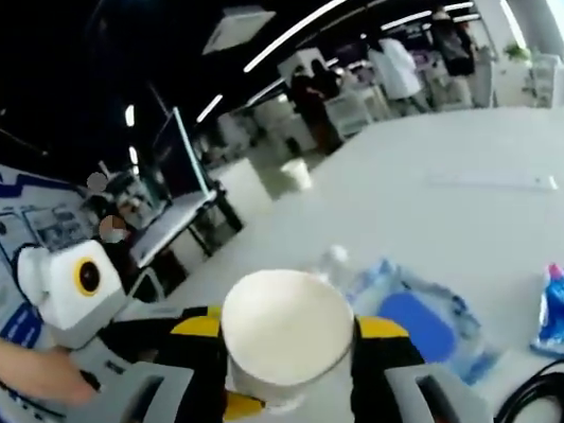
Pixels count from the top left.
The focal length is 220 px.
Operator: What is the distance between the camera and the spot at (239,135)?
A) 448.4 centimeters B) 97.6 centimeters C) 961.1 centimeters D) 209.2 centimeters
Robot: A
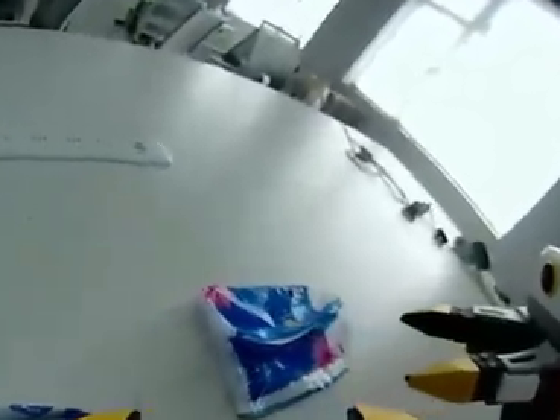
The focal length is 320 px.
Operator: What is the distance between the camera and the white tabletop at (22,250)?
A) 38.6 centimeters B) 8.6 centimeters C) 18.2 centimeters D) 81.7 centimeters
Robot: C
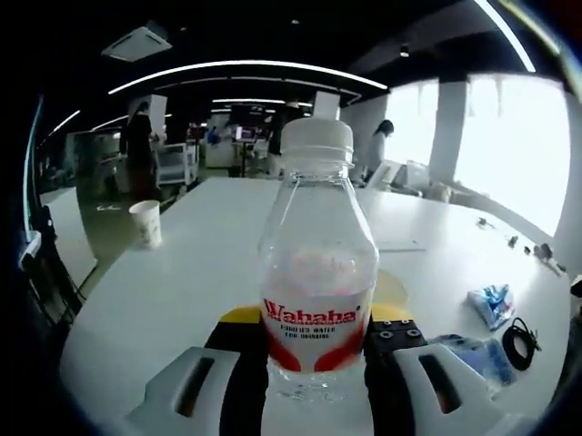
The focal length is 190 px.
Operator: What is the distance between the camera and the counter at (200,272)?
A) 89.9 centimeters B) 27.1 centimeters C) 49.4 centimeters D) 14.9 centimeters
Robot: B
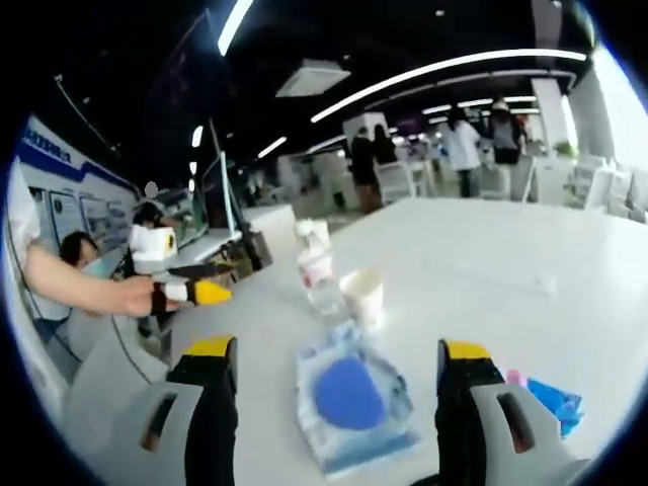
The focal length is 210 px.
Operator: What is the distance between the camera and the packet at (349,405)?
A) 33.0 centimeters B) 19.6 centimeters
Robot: B
